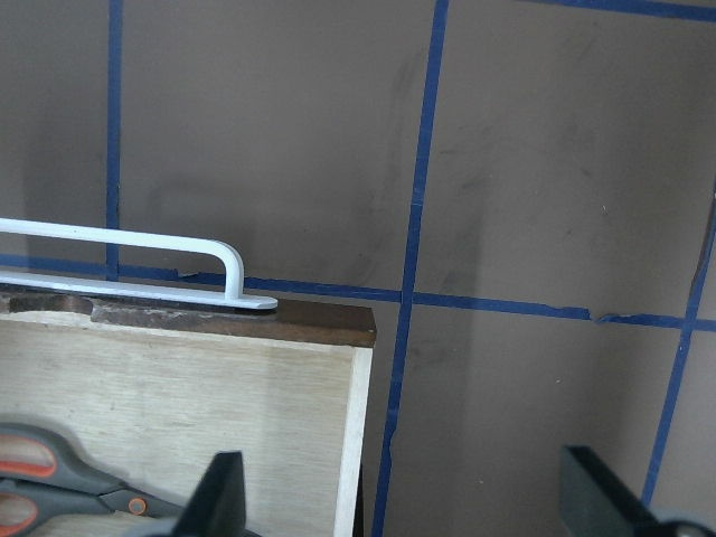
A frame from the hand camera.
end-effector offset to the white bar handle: left 9.0 centimetres, then up 5.8 centimetres, then forward 12.6 centimetres
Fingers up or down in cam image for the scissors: down
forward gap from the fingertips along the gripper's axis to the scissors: 15.3 centimetres
